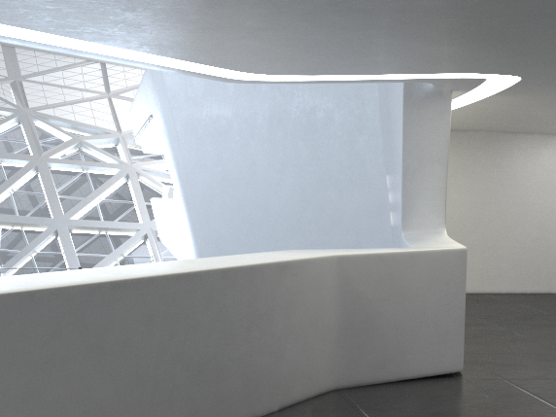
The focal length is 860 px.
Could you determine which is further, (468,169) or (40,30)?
(468,169)

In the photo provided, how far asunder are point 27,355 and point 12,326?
0.94 feet

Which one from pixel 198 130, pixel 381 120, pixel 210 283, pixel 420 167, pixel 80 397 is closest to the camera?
pixel 80 397

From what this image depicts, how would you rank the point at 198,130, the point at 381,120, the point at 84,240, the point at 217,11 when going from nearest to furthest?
the point at 217,11 → the point at 381,120 → the point at 198,130 → the point at 84,240

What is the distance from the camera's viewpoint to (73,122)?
51.1 metres

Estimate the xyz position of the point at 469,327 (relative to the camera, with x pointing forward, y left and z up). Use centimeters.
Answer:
(1568, -346, -215)

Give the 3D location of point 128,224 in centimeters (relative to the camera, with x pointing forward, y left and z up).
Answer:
(4907, 852, -89)

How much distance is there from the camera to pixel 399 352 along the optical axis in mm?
11143

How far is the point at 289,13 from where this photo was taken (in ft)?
21.6

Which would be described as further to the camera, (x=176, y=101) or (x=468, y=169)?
(x=176, y=101)

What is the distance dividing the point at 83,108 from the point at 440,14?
4705cm

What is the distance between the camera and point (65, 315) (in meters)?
6.88

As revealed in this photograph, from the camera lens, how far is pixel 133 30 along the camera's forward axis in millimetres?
7157

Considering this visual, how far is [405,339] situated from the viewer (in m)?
11.2

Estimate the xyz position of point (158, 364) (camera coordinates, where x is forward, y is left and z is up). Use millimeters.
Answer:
(7860, 1091, -1424)

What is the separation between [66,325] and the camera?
22.6ft

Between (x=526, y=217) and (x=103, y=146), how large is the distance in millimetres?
35057

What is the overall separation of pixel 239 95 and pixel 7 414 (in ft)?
47.3

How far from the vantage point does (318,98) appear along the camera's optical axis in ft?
58.3

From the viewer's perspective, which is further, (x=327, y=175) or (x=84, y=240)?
(x=84, y=240)

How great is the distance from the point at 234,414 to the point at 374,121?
343 inches

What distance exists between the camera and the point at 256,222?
1962 centimetres

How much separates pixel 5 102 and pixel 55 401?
46778 mm
